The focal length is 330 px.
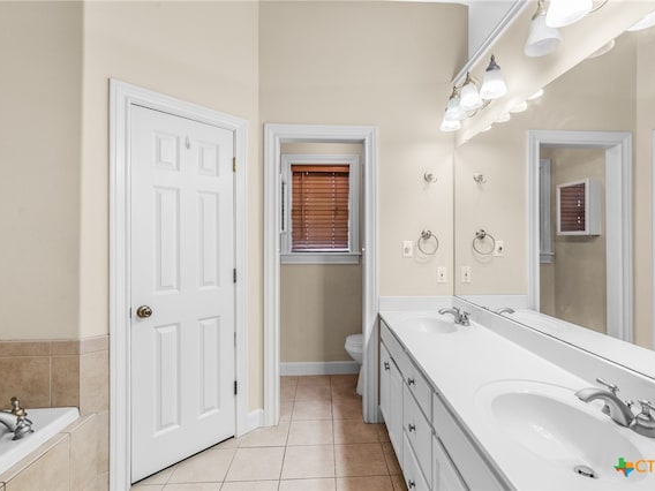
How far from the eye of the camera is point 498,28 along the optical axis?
5.67 feet

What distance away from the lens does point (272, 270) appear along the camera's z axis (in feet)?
7.47

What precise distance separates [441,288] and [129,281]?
76.1 inches

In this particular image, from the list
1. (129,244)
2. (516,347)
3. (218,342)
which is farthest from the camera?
(218,342)

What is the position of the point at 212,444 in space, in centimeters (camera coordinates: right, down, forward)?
(-70, 123, 206)

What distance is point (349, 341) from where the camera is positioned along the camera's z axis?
2806mm

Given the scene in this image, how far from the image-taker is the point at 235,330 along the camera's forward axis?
215 cm

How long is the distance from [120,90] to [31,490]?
1.76 metres

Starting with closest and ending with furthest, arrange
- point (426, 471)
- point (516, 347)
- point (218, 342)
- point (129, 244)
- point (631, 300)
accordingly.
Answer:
point (631, 300) < point (426, 471) < point (516, 347) < point (129, 244) < point (218, 342)

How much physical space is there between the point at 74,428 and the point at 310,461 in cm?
118

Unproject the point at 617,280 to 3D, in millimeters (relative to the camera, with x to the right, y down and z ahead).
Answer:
(966, 117, 1040)

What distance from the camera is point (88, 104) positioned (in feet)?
5.34

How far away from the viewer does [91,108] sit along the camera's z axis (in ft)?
5.38

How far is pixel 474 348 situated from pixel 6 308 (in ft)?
7.20

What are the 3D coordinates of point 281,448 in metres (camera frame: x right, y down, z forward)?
(-0.27, 1.25, 2.02)

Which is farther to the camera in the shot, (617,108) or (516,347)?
(516,347)

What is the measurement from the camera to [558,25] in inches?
47.4

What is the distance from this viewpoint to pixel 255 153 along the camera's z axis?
7.38ft

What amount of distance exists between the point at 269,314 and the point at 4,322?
1300 mm

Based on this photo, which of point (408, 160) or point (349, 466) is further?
point (408, 160)

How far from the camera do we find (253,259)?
2.24 metres

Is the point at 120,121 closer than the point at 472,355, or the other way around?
the point at 472,355

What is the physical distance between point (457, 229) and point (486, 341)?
0.91 metres
